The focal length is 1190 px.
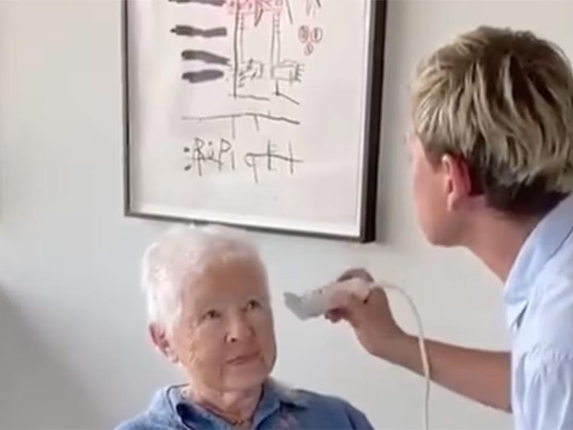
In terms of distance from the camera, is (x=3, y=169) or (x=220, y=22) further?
(x=3, y=169)

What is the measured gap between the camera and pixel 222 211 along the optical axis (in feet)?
7.60

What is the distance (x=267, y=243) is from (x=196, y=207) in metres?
0.17

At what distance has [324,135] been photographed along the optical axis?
214 cm

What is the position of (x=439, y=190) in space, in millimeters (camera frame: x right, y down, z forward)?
(191, -31, 1498)

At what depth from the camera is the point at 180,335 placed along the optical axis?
1.82m

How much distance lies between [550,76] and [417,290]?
0.71 meters

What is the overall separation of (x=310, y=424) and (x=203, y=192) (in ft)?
2.03

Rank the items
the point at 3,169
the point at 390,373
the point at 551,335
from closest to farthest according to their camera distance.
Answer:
1. the point at 551,335
2. the point at 390,373
3. the point at 3,169

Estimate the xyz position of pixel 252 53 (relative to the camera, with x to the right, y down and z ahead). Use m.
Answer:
(-0.06, -0.30, 2.23)

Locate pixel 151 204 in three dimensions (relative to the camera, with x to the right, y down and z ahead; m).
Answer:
(-0.28, -0.02, 2.42)

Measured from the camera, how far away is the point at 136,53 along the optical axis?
2.40 m

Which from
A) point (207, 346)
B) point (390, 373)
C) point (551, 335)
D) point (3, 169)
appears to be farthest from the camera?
point (3, 169)

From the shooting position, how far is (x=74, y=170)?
257 cm

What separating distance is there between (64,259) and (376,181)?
2.76 feet

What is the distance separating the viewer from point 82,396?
8.67ft

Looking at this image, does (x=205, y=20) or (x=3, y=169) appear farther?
(x=3, y=169)

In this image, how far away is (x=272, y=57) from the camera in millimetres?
2198

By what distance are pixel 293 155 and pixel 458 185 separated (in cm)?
75

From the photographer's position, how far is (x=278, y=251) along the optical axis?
7.45 feet

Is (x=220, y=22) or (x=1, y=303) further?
(x=1, y=303)

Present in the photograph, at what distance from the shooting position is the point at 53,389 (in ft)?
8.86

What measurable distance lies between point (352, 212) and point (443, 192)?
2.09ft
